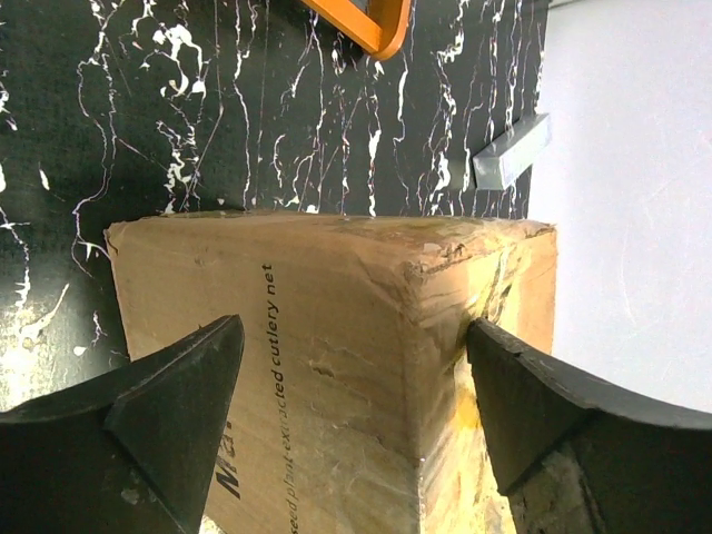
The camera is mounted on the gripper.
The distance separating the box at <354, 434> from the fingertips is 3 centimeters.
